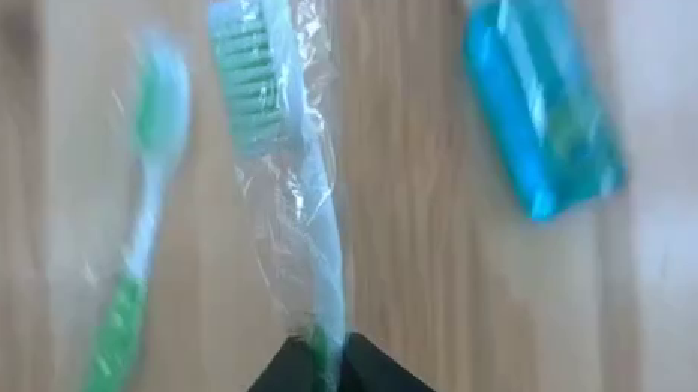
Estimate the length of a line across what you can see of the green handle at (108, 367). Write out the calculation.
Physical size ~ 1.2 cm
Edges: (89, 363), (129, 373)
Apparent size = sqrt((129 - 89)**2 + (373 - 363)**2) = 41 px
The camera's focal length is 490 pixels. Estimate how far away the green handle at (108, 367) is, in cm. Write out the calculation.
Distance from the camera = focal length * physical size / apparent size = 490 * 1.2 / 41 = 14.3 cm
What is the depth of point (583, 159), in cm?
14.3
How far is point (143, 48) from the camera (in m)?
0.15
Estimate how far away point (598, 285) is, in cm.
16.4
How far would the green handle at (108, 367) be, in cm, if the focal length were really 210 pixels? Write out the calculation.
Distance from the camera = focal length * physical size / apparent size = 210 * 1.2 / 41 = 6.1 cm
